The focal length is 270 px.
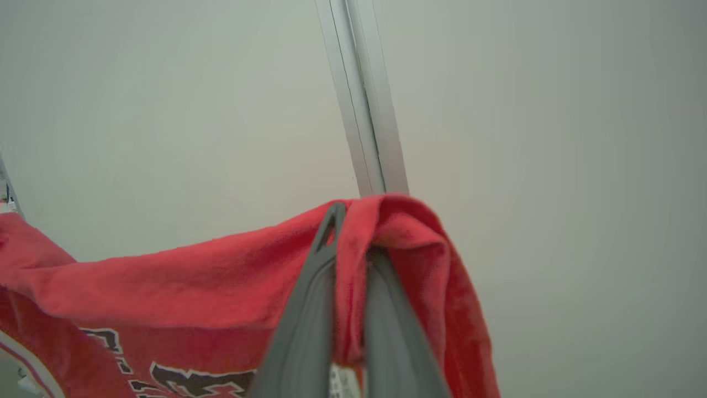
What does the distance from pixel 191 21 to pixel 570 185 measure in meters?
0.601

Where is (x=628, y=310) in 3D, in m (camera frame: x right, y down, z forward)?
(0.354, 0.148, 0.325)

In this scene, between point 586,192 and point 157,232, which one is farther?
point 157,232

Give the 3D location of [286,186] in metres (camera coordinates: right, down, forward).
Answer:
(-0.102, -0.016, 0.426)

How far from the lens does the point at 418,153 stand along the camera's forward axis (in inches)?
14.10

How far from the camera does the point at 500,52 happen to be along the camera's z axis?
0.306m

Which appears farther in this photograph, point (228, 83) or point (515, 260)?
point (228, 83)

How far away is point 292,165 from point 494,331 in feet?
1.279

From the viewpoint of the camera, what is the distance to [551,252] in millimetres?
337

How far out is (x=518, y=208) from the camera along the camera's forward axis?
1.105ft

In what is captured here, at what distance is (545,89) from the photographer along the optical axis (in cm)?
30.2

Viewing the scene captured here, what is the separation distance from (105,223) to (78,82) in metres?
0.294

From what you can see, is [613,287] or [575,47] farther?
[613,287]

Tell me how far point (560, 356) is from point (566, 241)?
0.571 feet

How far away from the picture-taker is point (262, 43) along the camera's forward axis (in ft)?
1.342

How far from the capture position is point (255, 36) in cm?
41.0

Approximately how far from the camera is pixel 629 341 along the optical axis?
33.3 centimetres

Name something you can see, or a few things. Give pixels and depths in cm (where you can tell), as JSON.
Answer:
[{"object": "metal post", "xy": [364, 110], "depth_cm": 37.2}, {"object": "garment", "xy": [165, 282]}]
